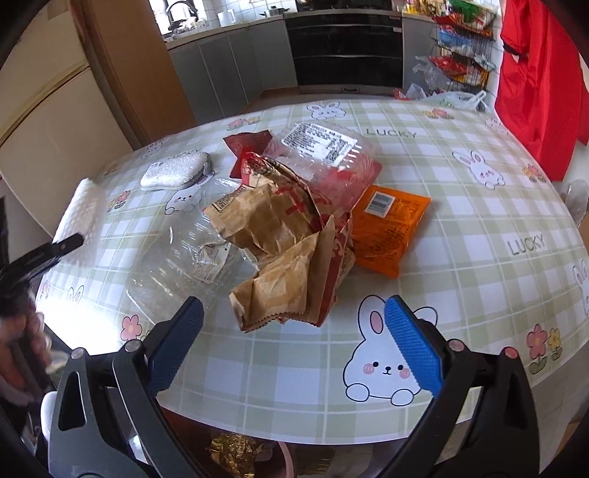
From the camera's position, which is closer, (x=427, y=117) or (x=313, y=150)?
(x=313, y=150)

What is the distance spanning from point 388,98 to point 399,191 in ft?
5.83

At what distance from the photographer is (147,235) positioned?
0.29 m

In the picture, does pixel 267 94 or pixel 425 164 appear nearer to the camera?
pixel 425 164

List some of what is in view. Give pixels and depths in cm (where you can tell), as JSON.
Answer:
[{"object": "crumpled brown paper bag", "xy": [283, 253]}, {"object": "clear labelled wrapper", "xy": [324, 154]}, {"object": "red wrapper", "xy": [247, 147], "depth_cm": 30.6}, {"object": "round table", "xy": [478, 206], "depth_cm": 22.1}, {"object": "silver scrub sponge", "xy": [177, 170], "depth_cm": 34.1}, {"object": "clear plastic bag", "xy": [184, 264]}]

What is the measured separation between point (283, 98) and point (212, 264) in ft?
6.29

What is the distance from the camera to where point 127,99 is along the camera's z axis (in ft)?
1.79

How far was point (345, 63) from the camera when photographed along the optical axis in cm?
141.1

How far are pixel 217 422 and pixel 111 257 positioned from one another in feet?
0.98

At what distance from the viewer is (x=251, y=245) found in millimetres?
170

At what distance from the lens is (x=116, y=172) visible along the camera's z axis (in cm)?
48.2

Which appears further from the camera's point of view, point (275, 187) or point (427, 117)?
point (427, 117)

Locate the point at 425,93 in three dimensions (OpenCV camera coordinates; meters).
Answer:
(0.818, -0.892, 1.038)

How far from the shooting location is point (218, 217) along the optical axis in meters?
0.17

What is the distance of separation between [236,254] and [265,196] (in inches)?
3.53

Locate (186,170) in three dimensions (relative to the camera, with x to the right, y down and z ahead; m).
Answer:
(-0.179, -0.108, 0.335)

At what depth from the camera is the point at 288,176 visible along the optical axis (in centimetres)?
18.4

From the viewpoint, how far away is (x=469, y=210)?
221 mm
